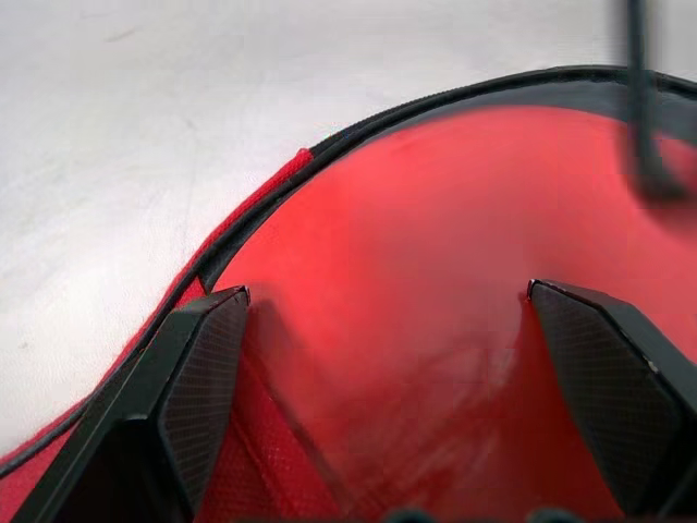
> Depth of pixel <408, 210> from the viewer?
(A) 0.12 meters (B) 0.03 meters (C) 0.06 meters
A
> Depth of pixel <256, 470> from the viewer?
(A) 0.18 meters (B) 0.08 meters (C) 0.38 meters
B
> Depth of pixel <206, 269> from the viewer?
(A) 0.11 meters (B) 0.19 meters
A
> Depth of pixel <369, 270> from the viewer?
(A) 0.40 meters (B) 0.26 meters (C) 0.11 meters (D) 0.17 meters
C
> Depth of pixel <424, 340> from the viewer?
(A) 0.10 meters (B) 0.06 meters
A
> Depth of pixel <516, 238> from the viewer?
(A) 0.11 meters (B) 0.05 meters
A
